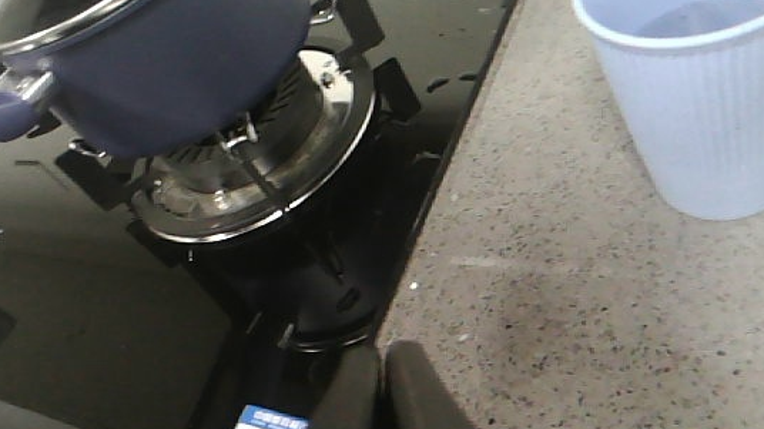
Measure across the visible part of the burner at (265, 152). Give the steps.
Real size ≈ 16.5 cm
Edge pixels: (155, 233), (370, 77)
Size in pixels = √((370 − 155)² + (233 − 77)²) = 266 px
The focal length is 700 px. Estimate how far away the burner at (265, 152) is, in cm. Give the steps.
Distance = focal length × real size ÷ size in pixels = 700 × 16.5 ÷ 266 = 43.4 cm
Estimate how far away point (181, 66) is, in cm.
34.2
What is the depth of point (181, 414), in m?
0.338
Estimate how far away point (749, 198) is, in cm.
27.6
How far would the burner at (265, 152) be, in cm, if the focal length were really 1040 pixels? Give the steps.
Distance = focal length × real size ÷ size in pixels = 1040 × 16.5 ÷ 266 = 64.5 cm
